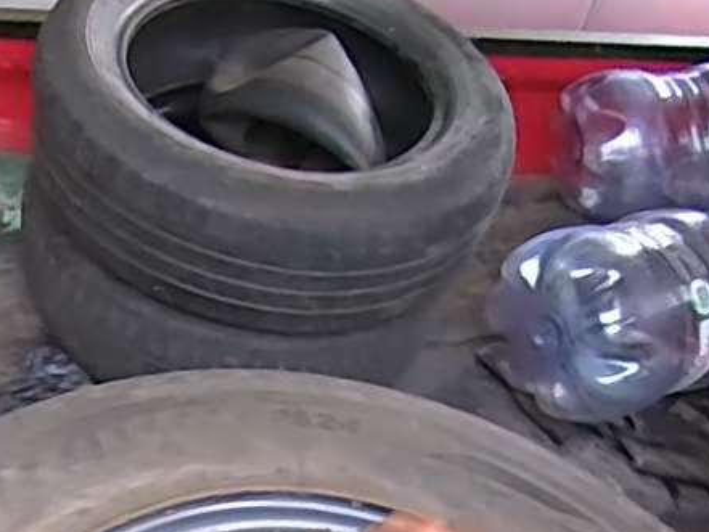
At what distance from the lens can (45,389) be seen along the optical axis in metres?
1.06

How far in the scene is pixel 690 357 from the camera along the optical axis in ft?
3.79

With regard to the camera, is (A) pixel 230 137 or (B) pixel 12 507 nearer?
(B) pixel 12 507

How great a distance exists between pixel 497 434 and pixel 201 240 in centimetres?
41.2

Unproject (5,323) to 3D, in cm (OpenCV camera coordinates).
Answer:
(-46.3, 7.8, 117.1)

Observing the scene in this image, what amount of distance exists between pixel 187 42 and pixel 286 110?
0.49m

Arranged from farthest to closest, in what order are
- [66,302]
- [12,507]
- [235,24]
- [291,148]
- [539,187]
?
1. [539,187]
2. [235,24]
3. [291,148]
4. [66,302]
5. [12,507]

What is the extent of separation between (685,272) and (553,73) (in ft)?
1.95

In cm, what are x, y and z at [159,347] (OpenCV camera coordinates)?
(-22.0, 9.3, 101.8)

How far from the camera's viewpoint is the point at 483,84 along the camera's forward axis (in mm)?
1117

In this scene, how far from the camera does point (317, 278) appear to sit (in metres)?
0.93

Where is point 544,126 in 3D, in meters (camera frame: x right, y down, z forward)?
(0.323, -0.242, 1.616)

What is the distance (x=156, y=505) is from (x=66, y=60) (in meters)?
0.62

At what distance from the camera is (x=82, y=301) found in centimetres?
102.7

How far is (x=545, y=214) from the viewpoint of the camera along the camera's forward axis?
5.248 ft

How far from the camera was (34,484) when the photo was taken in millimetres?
458

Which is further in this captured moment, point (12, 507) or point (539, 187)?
point (539, 187)

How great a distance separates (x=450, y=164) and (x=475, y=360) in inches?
16.21

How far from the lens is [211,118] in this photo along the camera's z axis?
3.780 ft

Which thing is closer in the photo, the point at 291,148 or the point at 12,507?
the point at 12,507

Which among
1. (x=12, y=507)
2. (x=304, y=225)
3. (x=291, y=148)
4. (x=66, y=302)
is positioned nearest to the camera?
(x=12, y=507)

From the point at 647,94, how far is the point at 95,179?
0.90 metres

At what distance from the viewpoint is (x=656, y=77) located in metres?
1.48
